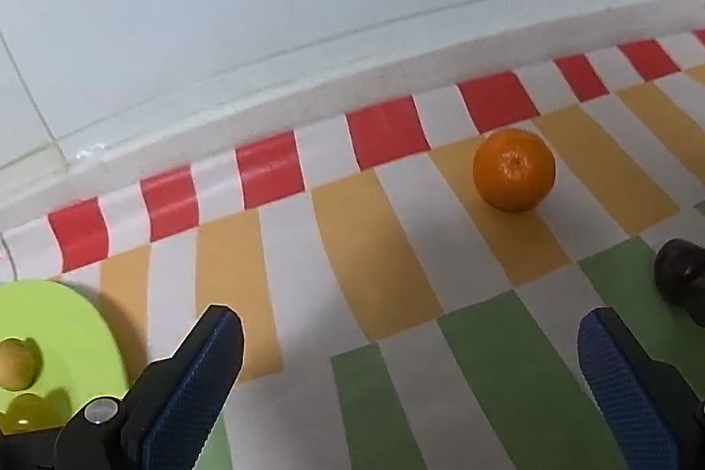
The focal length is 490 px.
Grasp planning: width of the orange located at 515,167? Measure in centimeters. 4.1 cm
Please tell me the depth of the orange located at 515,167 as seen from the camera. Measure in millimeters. 226 mm
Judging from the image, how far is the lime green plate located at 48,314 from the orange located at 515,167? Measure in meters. 0.254 m
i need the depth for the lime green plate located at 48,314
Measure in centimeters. 19.9 cm
